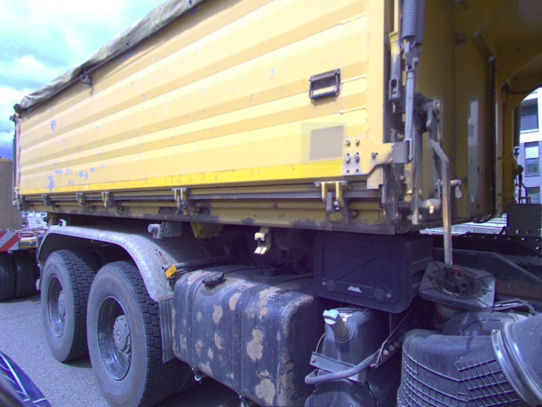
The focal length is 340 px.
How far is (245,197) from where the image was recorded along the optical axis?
1574 millimetres

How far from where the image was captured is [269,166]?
5.94 ft

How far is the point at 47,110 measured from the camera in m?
3.32

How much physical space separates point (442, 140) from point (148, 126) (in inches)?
54.4

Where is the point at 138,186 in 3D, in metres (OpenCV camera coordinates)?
(-0.94, -0.12, 2.41)

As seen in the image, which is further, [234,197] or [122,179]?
[122,179]

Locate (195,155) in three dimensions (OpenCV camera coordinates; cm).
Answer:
(-43, -27, 194)

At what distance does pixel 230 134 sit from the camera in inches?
74.0

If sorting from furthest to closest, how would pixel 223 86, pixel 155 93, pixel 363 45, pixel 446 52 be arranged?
1. pixel 155 93
2. pixel 223 86
3. pixel 446 52
4. pixel 363 45

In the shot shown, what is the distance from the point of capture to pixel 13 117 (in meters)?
4.27

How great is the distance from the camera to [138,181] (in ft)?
7.99

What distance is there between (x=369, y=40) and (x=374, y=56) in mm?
88

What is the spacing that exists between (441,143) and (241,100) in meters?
1.04

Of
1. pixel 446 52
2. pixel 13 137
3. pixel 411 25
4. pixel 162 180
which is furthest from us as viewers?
pixel 13 137

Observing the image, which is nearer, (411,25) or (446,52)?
(411,25)

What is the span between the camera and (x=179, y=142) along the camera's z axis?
6.76 ft

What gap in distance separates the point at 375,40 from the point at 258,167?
2.99ft

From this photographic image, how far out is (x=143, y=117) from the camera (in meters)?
1.78

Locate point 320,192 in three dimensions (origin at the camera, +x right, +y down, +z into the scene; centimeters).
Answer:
(19, -4, 130)

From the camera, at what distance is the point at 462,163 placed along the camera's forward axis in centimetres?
119

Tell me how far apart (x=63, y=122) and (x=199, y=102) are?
2067 mm

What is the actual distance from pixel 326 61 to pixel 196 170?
103 cm
